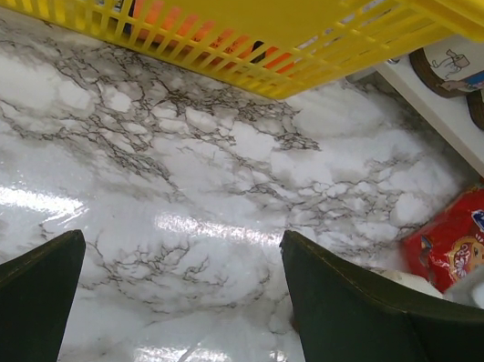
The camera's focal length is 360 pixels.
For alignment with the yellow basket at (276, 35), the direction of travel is right.
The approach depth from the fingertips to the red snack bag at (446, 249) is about one hundred forty-five millimetres.
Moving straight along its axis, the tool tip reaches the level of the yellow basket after two hundred six millimetres.
